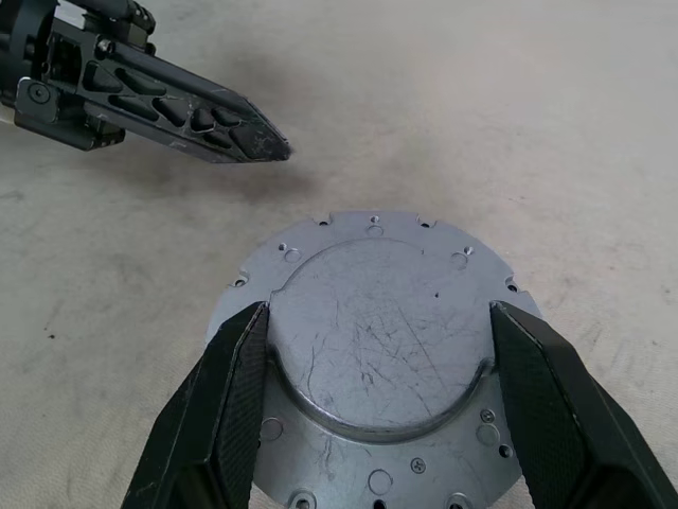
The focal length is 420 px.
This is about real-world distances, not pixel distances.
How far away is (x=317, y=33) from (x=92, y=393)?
256 mm

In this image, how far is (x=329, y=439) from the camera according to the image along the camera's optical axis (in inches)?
3.39

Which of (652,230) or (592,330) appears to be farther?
(652,230)

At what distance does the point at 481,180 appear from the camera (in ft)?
0.62

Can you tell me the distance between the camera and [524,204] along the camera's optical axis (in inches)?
7.01

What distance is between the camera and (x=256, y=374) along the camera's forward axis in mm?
89

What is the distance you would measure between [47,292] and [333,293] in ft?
0.36

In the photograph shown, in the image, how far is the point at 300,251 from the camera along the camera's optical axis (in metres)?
0.12

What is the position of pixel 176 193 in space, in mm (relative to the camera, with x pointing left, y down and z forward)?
(68, -27, 179)

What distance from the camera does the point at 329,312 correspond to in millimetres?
102

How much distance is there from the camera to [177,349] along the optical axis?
0.438 ft

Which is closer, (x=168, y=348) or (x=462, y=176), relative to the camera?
(x=168, y=348)

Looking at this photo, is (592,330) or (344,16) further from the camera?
(344,16)

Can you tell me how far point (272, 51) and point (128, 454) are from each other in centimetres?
23.8

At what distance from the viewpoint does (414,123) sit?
0.21 metres

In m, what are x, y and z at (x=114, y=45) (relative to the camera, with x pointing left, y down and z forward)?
(0.068, -0.066, 0.127)

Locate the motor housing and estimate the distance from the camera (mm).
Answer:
[371, 338], 97 mm

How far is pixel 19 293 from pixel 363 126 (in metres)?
0.16
